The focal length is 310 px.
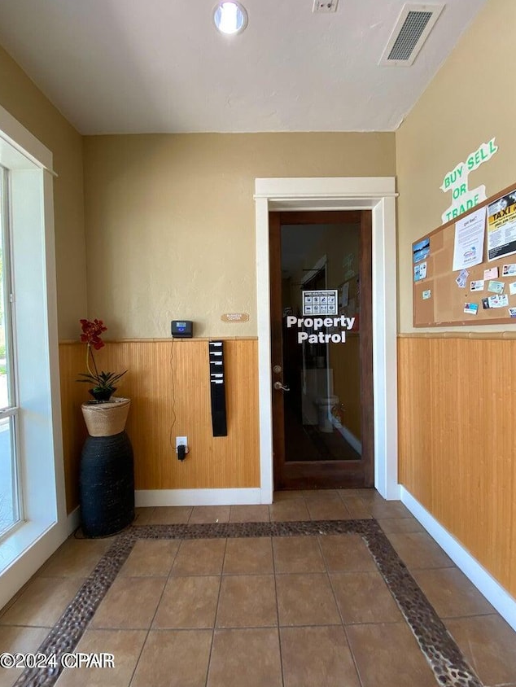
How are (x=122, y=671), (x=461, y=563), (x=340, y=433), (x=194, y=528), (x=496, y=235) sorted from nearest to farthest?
1. (x=122, y=671)
2. (x=496, y=235)
3. (x=461, y=563)
4. (x=194, y=528)
5. (x=340, y=433)

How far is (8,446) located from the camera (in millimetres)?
1813

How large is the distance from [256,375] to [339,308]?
87cm

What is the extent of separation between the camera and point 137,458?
2.34 metres

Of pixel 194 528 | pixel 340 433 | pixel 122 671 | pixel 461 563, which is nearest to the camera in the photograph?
pixel 122 671

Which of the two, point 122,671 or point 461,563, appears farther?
point 461,563

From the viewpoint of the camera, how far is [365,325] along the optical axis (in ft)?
8.12

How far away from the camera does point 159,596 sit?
152 centimetres

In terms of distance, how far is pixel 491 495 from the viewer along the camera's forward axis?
147 centimetres

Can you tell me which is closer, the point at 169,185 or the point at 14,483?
the point at 14,483

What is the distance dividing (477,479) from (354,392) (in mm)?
1059

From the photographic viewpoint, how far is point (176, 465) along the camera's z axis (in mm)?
2344

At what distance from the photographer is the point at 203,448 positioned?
2347 millimetres

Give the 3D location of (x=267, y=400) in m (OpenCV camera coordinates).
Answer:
(0.07, 0.43, 2.33)

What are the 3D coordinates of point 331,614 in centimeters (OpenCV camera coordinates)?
(33, 123, 139)

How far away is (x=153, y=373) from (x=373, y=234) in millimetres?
2017

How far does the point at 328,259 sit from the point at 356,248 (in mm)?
240

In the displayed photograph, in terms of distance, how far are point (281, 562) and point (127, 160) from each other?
2.87 meters

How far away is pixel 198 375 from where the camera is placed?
2.33 meters

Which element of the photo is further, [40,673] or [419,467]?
[419,467]

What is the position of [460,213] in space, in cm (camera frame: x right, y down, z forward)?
(108, -70, 166)

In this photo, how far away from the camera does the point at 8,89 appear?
1644mm

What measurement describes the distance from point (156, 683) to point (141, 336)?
1839 millimetres
